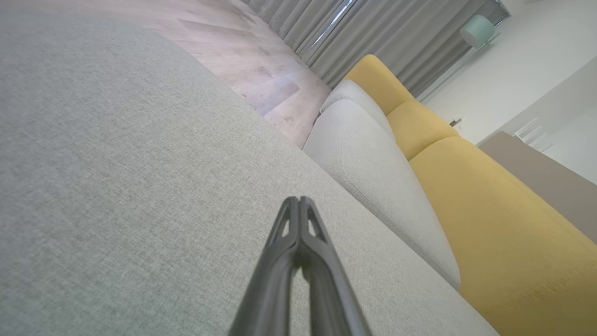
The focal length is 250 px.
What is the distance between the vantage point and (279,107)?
63.09 inches

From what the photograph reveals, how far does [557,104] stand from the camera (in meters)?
1.514

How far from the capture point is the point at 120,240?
0.450 ft

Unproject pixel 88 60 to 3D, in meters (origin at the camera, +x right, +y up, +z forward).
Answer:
(-0.190, 0.097, 0.222)

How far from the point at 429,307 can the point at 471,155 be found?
45.57 inches

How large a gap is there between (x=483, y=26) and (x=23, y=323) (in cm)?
343.1

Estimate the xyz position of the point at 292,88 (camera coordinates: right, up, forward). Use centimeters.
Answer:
(-5.2, 65.1, 209.3)

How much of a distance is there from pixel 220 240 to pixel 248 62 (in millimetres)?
1782

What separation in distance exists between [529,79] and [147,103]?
7.917ft

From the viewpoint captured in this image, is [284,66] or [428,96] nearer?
[284,66]

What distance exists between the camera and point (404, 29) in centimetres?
307.7

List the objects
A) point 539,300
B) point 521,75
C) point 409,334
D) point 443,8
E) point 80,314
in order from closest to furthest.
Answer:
point 80,314
point 409,334
point 539,300
point 521,75
point 443,8

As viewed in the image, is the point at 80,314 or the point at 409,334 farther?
the point at 409,334

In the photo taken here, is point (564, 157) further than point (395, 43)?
No

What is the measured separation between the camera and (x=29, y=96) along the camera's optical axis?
0.159 m

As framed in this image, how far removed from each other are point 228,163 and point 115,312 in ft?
0.507

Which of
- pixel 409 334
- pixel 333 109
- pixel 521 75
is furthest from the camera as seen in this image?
pixel 521 75

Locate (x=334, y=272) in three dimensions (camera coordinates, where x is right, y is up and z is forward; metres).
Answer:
(0.010, -0.029, 0.066)

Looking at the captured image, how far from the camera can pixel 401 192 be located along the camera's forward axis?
742mm

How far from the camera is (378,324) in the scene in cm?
23.3

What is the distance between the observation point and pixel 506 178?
3.220 ft

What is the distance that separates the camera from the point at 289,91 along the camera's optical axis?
2.007 meters

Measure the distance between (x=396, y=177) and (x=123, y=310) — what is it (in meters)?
0.814
